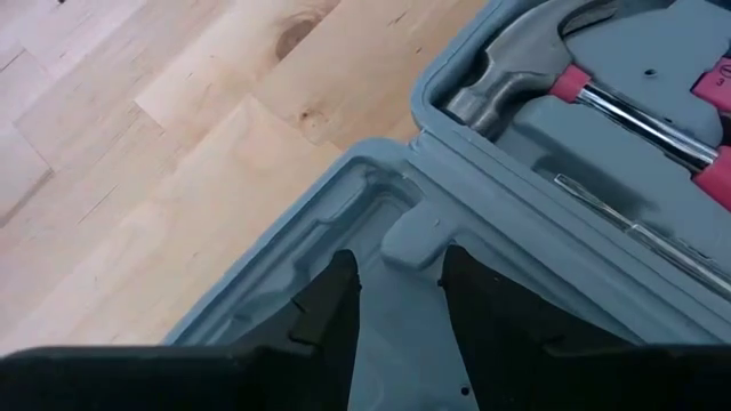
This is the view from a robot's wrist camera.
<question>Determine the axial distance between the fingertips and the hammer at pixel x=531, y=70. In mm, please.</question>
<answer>33 mm.</answer>
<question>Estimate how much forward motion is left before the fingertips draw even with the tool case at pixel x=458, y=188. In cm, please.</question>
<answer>0.9 cm.</answer>
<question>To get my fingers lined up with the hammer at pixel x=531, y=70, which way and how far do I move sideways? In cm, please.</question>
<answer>Right by 4.3 cm.</answer>
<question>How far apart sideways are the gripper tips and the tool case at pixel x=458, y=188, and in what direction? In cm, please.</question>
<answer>Right by 1.7 cm.</answer>
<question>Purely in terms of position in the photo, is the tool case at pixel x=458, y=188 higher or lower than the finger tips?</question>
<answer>Higher.</answer>
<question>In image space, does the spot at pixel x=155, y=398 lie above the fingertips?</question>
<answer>No.</answer>
